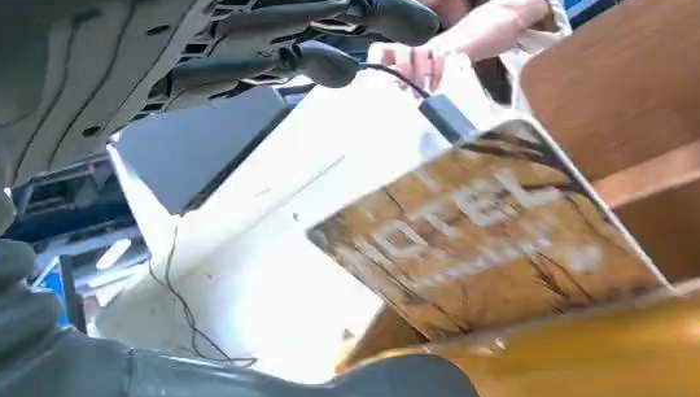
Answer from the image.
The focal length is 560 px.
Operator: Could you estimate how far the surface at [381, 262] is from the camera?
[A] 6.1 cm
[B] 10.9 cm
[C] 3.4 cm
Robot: [B] 10.9 cm
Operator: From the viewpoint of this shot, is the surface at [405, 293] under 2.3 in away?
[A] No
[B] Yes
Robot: [A] No
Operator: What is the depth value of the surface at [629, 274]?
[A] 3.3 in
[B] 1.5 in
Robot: [A] 3.3 in
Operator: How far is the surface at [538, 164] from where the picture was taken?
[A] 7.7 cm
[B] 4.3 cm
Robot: [A] 7.7 cm
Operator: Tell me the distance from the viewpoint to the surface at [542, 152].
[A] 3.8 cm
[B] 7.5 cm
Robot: [B] 7.5 cm
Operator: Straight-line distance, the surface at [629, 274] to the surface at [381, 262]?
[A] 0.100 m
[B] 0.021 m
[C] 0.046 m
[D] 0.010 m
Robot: [C] 0.046 m
